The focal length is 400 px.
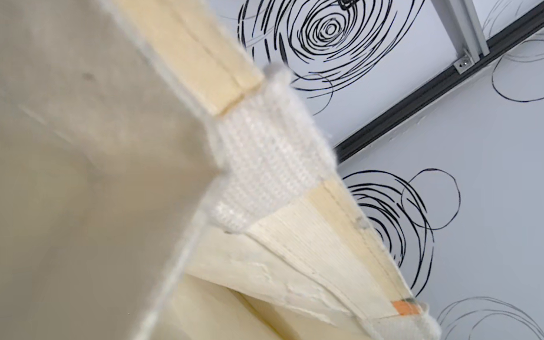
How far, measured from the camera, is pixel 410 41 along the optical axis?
0.76 metres

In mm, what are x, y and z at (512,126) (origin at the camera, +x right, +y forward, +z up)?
(455, 785, 73)

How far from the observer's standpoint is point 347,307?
175 mm

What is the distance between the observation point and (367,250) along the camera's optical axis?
0.15 m

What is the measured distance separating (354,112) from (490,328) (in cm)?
47.1

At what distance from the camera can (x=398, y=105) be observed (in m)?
0.90

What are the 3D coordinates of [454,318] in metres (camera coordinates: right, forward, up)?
(0.347, 0.750, -0.269)

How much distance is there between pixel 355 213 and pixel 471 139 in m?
0.78

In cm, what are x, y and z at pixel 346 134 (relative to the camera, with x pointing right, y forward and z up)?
(17.2, 94.1, 7.1)

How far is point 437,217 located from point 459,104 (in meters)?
0.23

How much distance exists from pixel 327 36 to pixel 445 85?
0.32 meters

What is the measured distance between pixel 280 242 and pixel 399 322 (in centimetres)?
9.4

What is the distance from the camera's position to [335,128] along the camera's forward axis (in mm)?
902

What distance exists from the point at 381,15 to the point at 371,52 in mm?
74

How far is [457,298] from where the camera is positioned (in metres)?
0.76

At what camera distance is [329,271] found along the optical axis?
0.15 metres

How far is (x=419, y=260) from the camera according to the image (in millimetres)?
814

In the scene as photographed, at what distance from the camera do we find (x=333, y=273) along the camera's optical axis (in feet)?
0.51
